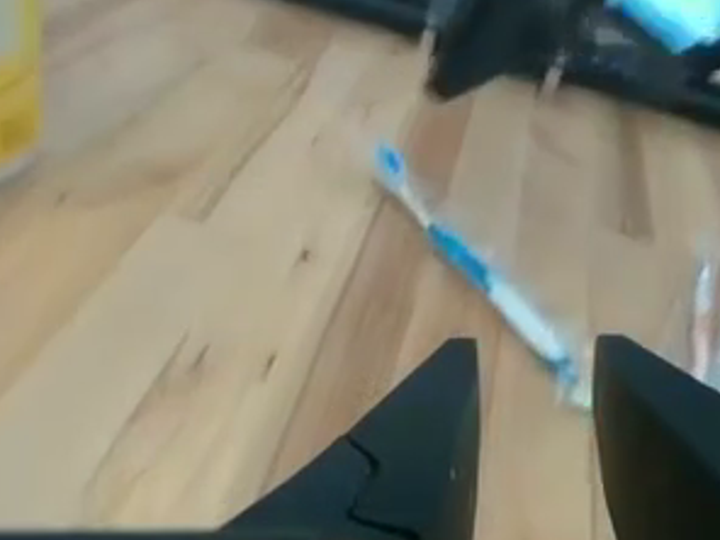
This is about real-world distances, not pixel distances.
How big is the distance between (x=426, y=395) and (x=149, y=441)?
0.23 m

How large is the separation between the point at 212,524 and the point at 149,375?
0.232ft

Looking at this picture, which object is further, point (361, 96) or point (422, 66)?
point (422, 66)

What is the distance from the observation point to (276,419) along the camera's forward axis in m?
0.31

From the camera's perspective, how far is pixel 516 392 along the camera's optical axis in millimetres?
343

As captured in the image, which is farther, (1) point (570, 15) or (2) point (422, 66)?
(2) point (422, 66)

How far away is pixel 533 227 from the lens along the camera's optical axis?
17.78 inches

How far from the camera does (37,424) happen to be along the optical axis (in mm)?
294

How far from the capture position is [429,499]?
63 mm

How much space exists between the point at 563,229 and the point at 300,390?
0.21 metres

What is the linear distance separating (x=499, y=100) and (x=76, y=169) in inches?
12.16

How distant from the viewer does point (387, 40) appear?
635 millimetres

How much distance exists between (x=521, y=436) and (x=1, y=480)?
188 mm

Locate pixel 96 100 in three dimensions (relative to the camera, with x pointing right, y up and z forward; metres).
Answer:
(-0.150, 0.098, 0.473)

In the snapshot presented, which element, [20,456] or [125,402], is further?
[125,402]

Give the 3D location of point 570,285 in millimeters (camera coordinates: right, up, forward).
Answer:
(113, -9, 412)

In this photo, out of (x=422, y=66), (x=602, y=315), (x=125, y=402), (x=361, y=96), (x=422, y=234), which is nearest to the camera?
(x=125, y=402)

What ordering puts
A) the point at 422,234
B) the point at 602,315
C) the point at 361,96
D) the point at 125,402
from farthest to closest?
the point at 361,96 > the point at 422,234 > the point at 602,315 > the point at 125,402

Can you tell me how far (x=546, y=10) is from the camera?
36.3 cm

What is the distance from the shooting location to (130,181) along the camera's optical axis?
1.365 feet

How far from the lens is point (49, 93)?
47.1cm

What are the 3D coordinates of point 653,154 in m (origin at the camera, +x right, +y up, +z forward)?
(0.220, 0.087, 0.565)
